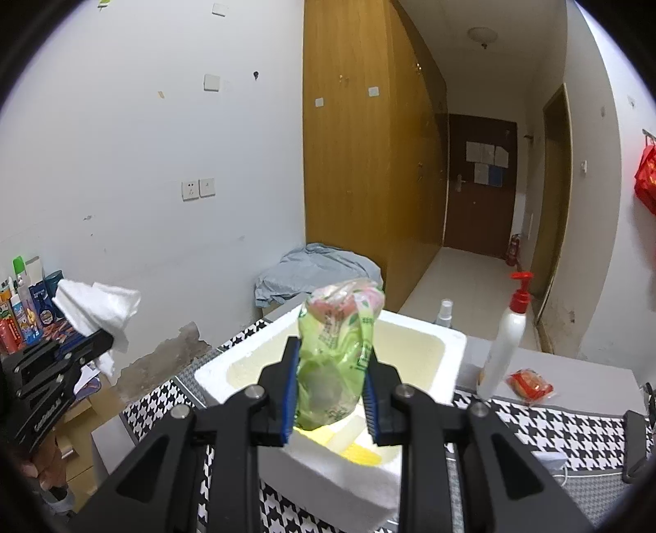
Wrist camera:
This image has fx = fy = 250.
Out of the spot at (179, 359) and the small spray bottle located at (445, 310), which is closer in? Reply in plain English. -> Going with the small spray bottle located at (445, 310).
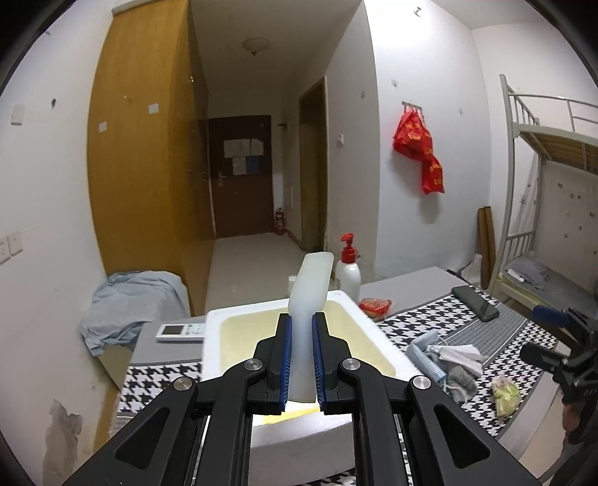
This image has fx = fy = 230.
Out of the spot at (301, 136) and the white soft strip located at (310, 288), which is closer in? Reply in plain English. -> Going with the white soft strip located at (310, 288).
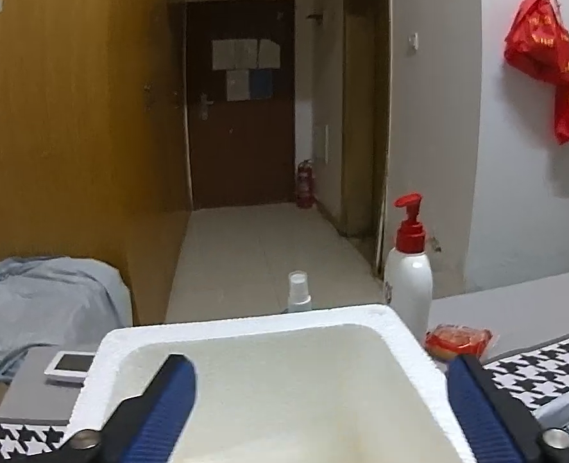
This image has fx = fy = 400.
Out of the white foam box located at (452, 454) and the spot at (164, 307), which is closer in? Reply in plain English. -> Going with the white foam box located at (452, 454).
